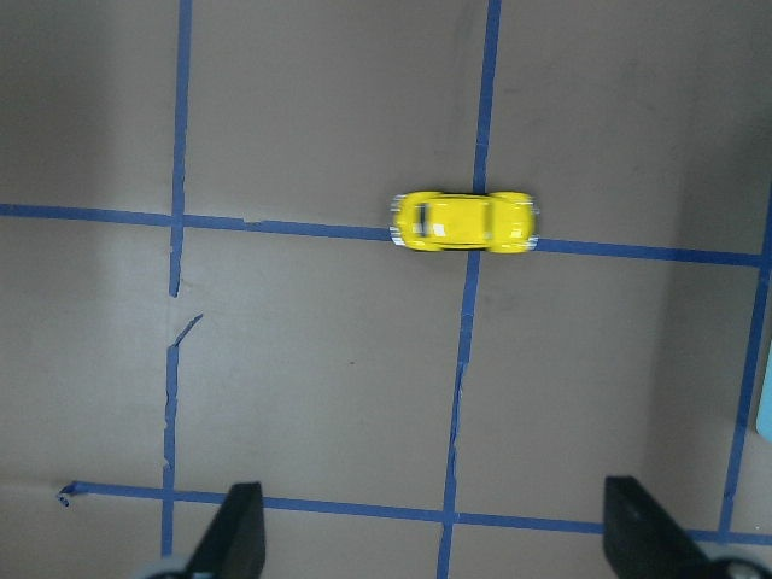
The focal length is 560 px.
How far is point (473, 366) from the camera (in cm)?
46.9
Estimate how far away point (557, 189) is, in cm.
45.0
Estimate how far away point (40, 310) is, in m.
0.471
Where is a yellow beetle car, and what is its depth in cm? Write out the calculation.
Pixel: (432, 220)
Edge pixels: (393, 222), (534, 222)
Span in the image = 534 - 393 = 141 px
Physical span ≈ 11.2 cm
Depth = focal length · physical span / span in the image = 560 · 11.2 / 141 = 44.5 cm
